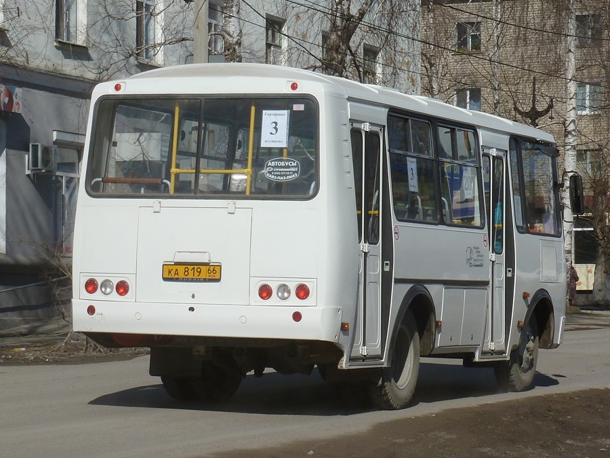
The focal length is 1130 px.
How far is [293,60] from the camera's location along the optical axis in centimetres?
2608

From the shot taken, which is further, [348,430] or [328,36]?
[328,36]

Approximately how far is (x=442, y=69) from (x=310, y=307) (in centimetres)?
2410

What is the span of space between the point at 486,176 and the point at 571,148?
20778 mm

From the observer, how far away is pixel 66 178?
22.5 metres

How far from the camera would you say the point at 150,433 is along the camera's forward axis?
27.8 ft

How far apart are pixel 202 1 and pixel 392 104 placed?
7391 millimetres

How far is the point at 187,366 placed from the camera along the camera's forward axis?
9.90 meters

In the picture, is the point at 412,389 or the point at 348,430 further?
the point at 412,389

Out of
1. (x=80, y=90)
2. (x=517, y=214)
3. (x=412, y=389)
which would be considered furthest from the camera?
(x=80, y=90)

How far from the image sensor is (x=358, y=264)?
9.28 metres

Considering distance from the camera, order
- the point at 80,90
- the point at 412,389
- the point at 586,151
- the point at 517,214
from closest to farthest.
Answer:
the point at 412,389
the point at 517,214
the point at 80,90
the point at 586,151

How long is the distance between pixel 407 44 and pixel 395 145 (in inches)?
698

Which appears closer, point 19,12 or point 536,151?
point 536,151

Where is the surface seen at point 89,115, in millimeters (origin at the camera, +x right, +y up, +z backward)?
(-1866, 987, -9820)

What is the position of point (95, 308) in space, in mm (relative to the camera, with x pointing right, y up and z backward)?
(-1733, -655, -9359)

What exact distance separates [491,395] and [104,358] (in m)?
5.92

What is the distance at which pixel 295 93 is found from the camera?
9.23 meters

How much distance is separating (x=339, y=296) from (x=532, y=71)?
83.3 feet

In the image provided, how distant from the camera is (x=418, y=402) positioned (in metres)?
11.1

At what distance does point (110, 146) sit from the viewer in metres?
9.68

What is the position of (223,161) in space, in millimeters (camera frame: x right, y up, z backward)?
(-676, 555, -9370)

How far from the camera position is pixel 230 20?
1996 centimetres
